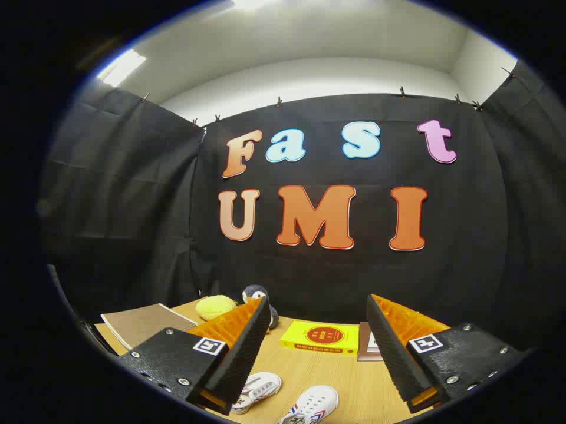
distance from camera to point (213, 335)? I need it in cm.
8.3 centimeters
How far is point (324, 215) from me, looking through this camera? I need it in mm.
844 millimeters
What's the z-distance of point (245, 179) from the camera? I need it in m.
1.082 meters
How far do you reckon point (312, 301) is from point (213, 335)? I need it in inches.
33.9 inches
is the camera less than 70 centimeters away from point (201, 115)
nope
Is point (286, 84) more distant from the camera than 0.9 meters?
yep
